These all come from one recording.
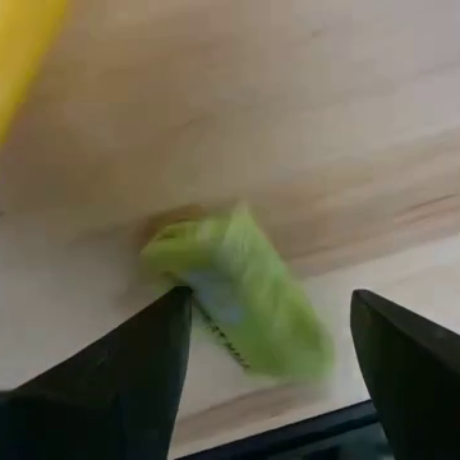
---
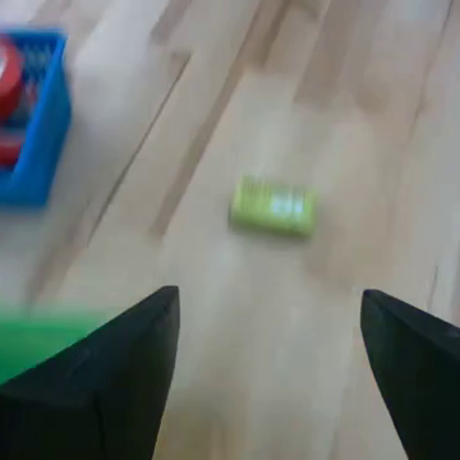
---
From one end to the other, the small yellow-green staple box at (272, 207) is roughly 5 cm.
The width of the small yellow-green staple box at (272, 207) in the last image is 3 cm.
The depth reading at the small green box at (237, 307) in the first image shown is 11 cm.
